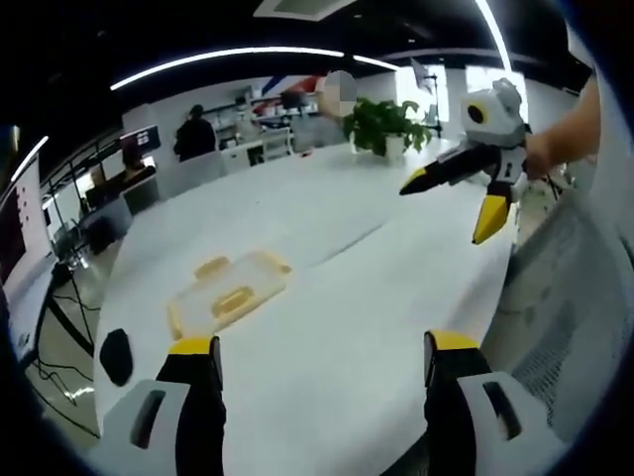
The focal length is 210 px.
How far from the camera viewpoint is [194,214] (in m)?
0.61

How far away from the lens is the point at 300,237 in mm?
403

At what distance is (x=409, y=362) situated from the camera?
0.570 ft

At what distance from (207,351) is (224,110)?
4933 millimetres

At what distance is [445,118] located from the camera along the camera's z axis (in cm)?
398.3

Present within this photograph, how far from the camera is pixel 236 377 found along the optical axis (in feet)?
0.58

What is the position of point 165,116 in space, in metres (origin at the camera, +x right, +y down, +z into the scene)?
(-3.292, -2.585, 2.925)

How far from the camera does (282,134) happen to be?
286.7cm

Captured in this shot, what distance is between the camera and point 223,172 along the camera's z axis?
113.0 cm

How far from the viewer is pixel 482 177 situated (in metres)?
0.54

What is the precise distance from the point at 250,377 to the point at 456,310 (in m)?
0.25

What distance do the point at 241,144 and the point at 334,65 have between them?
321.1 centimetres

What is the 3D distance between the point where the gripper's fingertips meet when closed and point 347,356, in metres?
0.10

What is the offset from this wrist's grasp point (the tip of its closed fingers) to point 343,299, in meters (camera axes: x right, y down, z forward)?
(0.029, 0.027, 0.137)

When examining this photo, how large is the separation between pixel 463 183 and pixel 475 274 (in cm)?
46.4

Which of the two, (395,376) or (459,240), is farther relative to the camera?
(459,240)

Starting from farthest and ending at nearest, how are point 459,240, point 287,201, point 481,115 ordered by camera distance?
point 287,201 → point 459,240 → point 481,115

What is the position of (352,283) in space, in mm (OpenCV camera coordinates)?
(41, 60, 285)

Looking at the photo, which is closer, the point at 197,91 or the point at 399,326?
the point at 399,326

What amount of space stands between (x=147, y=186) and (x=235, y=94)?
152.79 inches

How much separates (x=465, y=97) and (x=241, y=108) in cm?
487.2

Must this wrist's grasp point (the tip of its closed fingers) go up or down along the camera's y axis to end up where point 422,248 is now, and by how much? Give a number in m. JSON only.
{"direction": "up", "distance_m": 0.035}

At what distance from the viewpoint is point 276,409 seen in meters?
0.15

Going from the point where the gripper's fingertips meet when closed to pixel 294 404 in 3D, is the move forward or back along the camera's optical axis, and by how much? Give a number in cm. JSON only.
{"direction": "forward", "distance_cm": 2.8}

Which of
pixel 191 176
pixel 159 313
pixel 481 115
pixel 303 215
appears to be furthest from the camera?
pixel 191 176

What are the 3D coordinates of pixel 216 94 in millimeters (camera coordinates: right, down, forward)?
(-2292, -3133, 3330)

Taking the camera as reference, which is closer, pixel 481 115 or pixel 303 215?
pixel 481 115
